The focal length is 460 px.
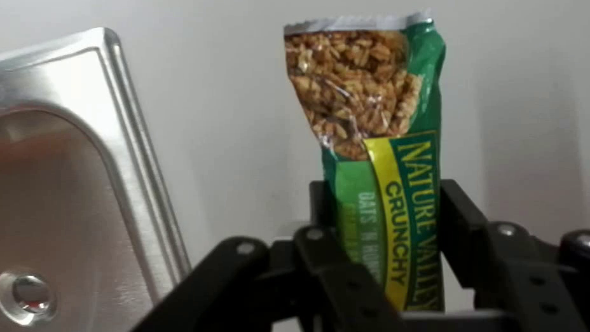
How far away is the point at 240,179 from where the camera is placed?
0.289m

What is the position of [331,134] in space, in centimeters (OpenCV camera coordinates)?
(1.2, -1.0, 14.6)

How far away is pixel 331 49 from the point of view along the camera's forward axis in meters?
0.141

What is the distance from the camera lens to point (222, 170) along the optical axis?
0.289m

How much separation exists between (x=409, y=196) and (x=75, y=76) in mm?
222

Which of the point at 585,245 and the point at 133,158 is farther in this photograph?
the point at 133,158

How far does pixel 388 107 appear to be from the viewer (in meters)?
0.143

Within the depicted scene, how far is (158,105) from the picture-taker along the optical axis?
0.282 meters

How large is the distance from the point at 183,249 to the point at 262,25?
0.504 feet

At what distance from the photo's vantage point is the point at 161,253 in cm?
30.7

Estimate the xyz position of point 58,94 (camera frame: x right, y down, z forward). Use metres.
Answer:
(-0.144, -0.044, 0.283)

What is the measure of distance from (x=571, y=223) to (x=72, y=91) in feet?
1.002

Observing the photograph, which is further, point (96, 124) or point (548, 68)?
point (96, 124)

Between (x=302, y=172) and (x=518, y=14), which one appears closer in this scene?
(x=518, y=14)

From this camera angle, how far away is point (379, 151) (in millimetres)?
144

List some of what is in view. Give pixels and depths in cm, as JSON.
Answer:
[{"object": "green-wrapped candy bar", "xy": [383, 162], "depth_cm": 14.5}]

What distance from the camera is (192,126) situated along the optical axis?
28.3 centimetres

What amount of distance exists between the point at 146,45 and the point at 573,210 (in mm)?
265
